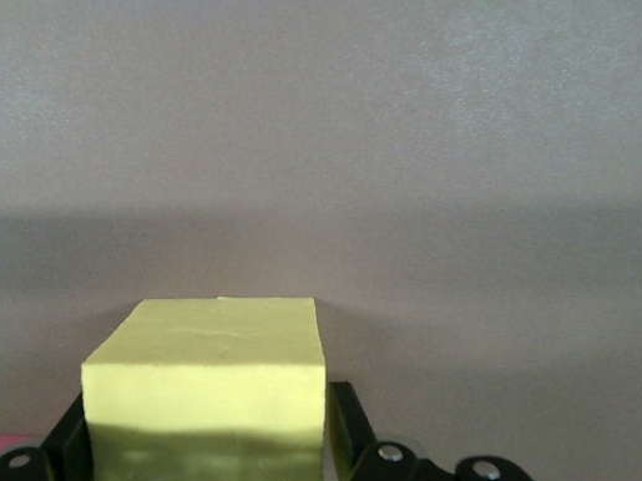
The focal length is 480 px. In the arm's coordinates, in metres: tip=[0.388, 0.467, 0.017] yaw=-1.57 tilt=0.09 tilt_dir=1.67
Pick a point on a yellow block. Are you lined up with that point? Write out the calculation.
Yellow block: pixel (210, 400)
Where the gripper would land: (219, 396)
Error right in the image ≈ 0.004 m
Error up in the image ≈ 0.020 m
Image right, in the arm's axes = (cos(yaw), sin(yaw)) = (cos(-1.57), sin(-1.57)) = (0.001, -1.000)
Image up, in the arm's axes = (-sin(yaw), cos(yaw)) = (1.000, 0.001)
Move = error right × image right + error up × image up = 0.004 × (0.001, -1.000) + 0.020 × (1.000, 0.001) = (0.020, -0.004) m
Target = tip + move = (0.388, 0.467) + (0.020, -0.004) = (0.408, 0.463) m
Length of the move = √(0.020² + (-0.004)²) = 0.02040 m
Lined up (within 0.02 m)? 0.02040 ≥ 0.02, so no
